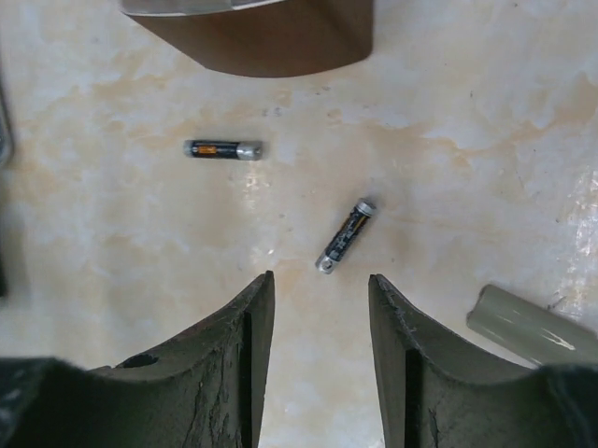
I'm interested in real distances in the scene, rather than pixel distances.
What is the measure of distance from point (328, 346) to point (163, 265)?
111 mm

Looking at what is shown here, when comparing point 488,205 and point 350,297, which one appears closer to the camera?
point 488,205

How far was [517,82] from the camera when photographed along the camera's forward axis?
0.552 feet

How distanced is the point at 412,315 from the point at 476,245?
3.96 inches

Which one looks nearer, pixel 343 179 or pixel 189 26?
pixel 189 26

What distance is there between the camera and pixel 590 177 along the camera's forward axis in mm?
163

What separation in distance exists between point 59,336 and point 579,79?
34.7 centimetres

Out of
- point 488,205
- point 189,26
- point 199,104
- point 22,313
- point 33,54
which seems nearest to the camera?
point 189,26

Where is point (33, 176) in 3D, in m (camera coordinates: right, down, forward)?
(-0.176, -0.031, 0.281)

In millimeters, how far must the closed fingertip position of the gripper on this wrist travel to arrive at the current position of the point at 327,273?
60

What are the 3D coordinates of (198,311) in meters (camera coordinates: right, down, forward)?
(-0.060, 0.053, 0.249)

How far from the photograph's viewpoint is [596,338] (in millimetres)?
167

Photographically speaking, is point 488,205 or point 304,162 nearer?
point 488,205

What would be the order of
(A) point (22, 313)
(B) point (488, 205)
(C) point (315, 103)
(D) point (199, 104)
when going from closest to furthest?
(B) point (488, 205) < (C) point (315, 103) < (D) point (199, 104) < (A) point (22, 313)

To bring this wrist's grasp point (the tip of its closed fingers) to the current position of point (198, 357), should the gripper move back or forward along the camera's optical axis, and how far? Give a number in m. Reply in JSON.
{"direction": "back", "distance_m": 0.073}

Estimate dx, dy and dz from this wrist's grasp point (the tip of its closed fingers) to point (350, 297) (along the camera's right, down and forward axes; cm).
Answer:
(1.9, 1.7, 6.3)

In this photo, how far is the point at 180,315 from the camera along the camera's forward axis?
0.25 metres

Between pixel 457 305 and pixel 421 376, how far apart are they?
141mm

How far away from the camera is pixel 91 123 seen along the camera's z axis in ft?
0.84

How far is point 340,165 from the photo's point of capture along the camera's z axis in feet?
0.67

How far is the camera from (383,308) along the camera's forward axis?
10.6 cm

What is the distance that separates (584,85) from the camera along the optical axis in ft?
0.52

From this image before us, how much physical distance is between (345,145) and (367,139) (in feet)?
0.04

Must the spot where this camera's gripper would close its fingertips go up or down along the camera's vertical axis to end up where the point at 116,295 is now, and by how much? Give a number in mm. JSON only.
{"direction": "down", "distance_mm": 25}

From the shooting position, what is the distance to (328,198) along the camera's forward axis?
0.682ft

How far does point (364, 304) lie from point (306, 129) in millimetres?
95

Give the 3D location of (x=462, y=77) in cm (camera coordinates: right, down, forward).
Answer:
(7.3, -6.6, 17.6)
